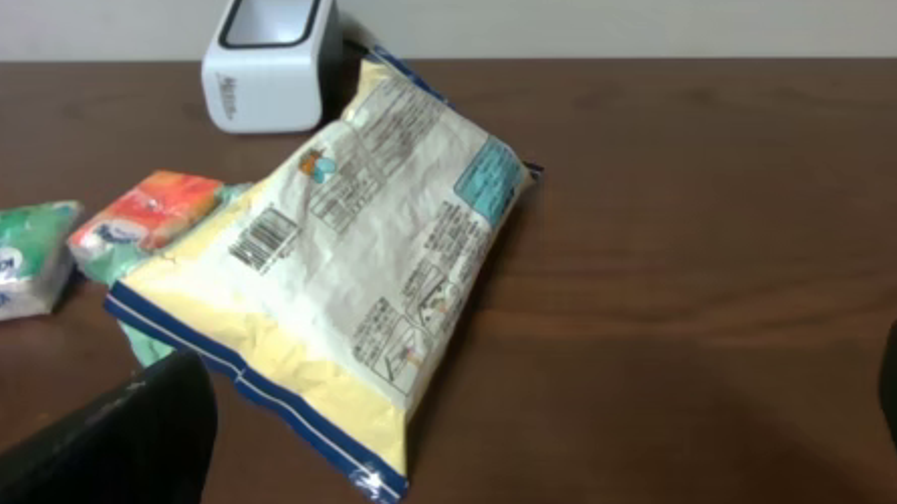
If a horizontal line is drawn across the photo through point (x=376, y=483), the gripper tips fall above it.
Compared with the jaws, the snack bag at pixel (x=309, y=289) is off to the left.
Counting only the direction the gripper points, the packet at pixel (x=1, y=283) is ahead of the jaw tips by 7.8 inches.
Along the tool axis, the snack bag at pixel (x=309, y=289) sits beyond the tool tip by 5.5 inches.
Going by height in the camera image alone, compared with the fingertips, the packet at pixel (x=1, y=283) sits higher.
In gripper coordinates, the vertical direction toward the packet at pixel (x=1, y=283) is down.
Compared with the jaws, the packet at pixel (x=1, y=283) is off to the left.
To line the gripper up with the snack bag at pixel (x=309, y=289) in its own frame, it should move 3.4 inches left and 3.3 inches down.
